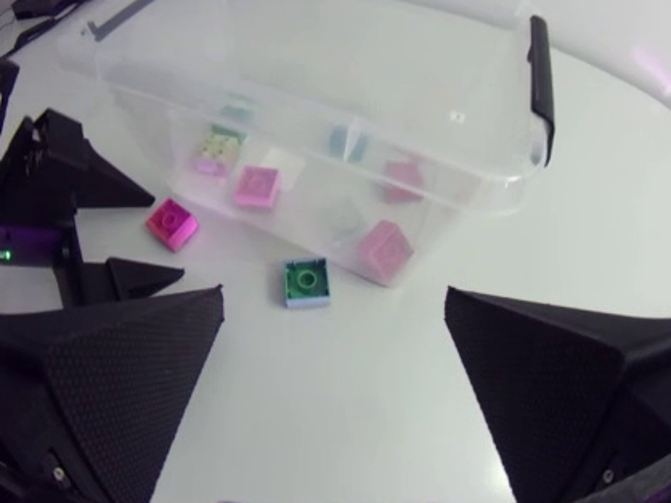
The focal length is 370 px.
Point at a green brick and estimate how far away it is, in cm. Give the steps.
Position in the image: (307, 282)
Endpoints: (283, 283), (328, 283)
Size in pixels = 328 - 283 = 45 px
Real size ≈ 3.3 cm
Depth = focal length × real size / size in pixels = 370 × 3.3 / 45 = 27.1 cm
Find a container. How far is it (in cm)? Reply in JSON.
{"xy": [323, 29], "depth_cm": 28.4}
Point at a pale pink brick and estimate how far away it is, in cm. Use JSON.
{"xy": [384, 248], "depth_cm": 22.6}
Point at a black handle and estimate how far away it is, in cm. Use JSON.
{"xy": [541, 85], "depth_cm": 14.0}
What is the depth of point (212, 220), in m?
0.302
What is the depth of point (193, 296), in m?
0.089
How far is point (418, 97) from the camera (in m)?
0.301
